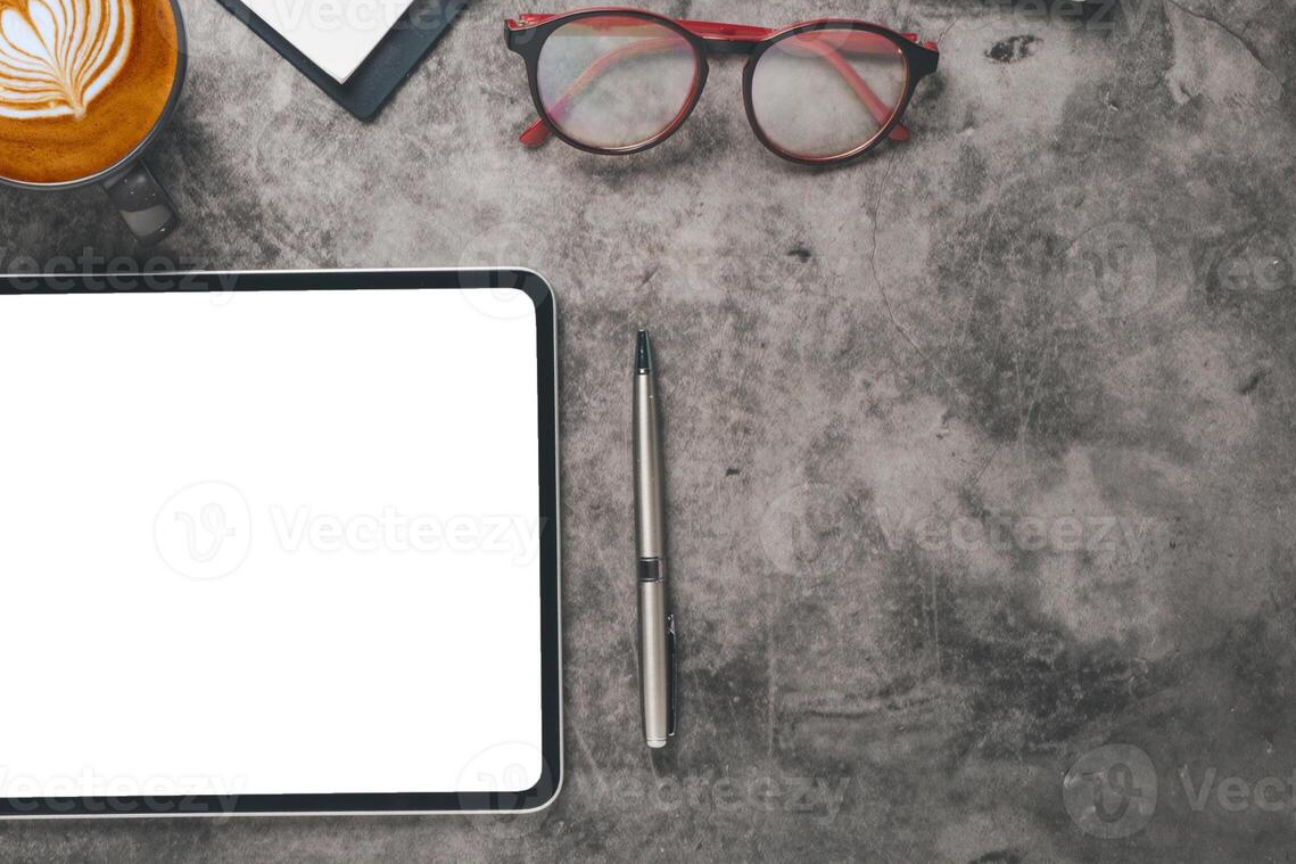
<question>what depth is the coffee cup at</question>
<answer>Approx. 45.1 cm</answer>
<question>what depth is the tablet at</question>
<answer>Approx. 48.5 cm</answer>
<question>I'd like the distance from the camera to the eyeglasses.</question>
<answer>Approx. 50.0 cm</answer>
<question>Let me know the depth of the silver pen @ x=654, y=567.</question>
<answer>Approx. 49.4 cm</answer>
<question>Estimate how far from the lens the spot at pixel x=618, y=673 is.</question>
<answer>Approx. 50.2 cm</answer>
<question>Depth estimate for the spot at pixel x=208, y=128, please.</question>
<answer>Approx. 50.8 cm</answer>
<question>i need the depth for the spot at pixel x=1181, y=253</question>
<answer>Approx. 50.7 cm</answer>
